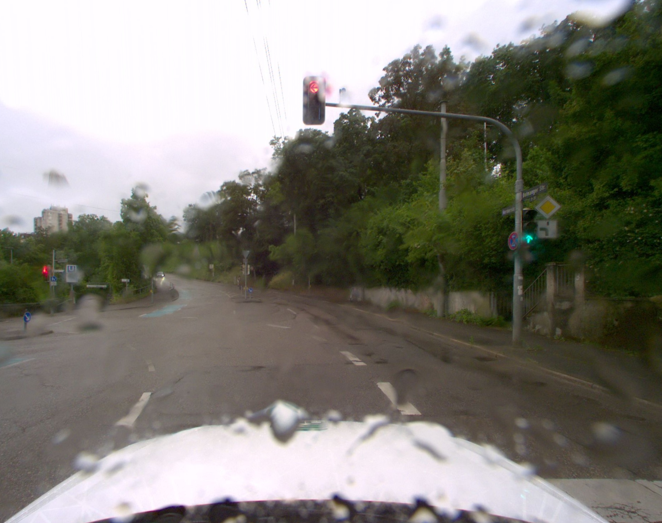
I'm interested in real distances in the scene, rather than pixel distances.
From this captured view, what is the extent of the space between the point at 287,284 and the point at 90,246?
2211 inches

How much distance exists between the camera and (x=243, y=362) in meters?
6.92

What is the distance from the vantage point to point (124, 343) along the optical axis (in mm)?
9497

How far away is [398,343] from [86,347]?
8845 millimetres

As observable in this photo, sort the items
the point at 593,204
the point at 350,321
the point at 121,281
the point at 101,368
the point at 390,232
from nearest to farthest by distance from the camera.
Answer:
1. the point at 101,368
2. the point at 593,204
3. the point at 350,321
4. the point at 390,232
5. the point at 121,281

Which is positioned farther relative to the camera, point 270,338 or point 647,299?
point 270,338

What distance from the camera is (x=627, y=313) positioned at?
8050mm

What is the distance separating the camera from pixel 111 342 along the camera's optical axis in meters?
9.76

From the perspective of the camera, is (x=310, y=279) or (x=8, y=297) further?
(x=310, y=279)

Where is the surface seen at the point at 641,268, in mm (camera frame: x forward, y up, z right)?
(7846, -177, 6280)

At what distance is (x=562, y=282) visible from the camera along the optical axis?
1001 centimetres

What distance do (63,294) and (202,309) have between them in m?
16.4

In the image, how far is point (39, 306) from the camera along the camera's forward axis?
22.9m

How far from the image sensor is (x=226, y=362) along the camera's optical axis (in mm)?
6875

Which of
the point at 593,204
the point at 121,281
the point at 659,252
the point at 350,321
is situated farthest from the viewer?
the point at 121,281

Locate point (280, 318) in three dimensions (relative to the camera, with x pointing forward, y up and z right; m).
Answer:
(15.74, -2.64, -2.40)

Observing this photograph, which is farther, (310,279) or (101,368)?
(310,279)

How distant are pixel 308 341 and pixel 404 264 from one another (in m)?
11.6

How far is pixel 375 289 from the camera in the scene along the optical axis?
2482 centimetres

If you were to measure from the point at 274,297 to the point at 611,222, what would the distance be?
94.3 feet

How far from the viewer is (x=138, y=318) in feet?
55.2

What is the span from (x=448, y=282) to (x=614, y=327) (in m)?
7.53

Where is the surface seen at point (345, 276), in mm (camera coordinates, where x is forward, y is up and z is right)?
(31890, -1387, 1150)
